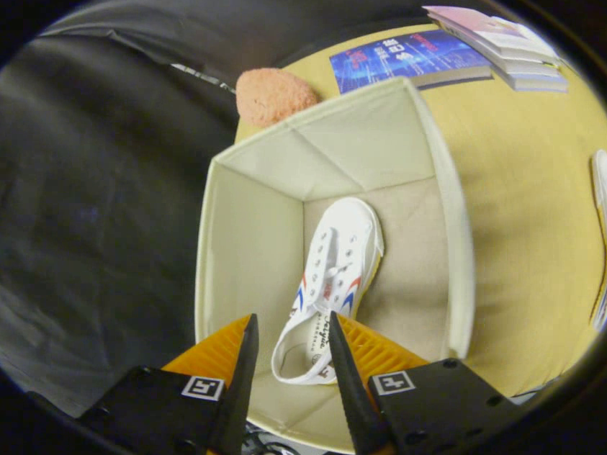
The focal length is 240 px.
### Which one is deeper in the image, the surface at <401, 140> or the surface at <239, 109>?
A: the surface at <401, 140> B: the surface at <239, 109>
B

### How far is the surface at <296, 172> from where the picture was taken?
A: 17.1 centimeters B: 24.2 centimeters C: 34.2 centimeters
B

### What margin of depth does the surface at <212, 134> have over the surface at <186, 329>?
A: 11.2 centimeters B: 23.2 centimeters
A

